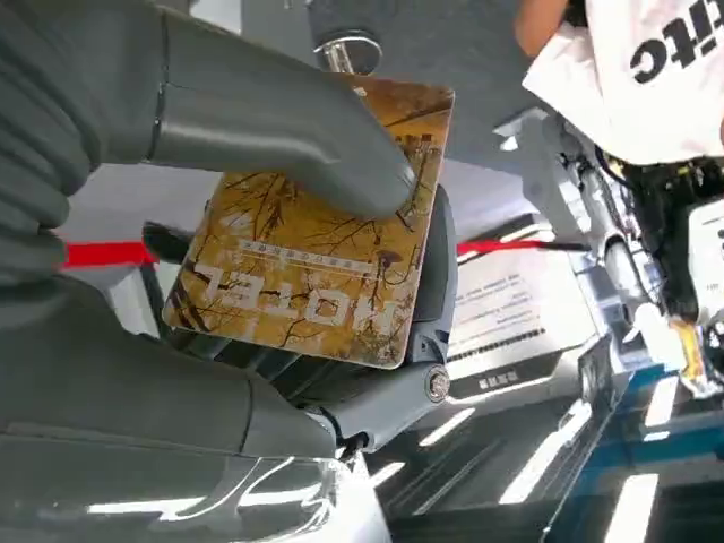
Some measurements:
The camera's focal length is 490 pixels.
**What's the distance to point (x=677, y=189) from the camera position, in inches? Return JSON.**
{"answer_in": 64.5}

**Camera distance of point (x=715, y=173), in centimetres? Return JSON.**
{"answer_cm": 163.6}

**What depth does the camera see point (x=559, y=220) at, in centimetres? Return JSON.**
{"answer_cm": 317.8}

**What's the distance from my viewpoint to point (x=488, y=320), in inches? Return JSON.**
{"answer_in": 298.8}

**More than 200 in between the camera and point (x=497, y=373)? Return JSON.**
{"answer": true}

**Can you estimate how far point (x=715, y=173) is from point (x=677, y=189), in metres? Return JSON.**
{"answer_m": 0.157}

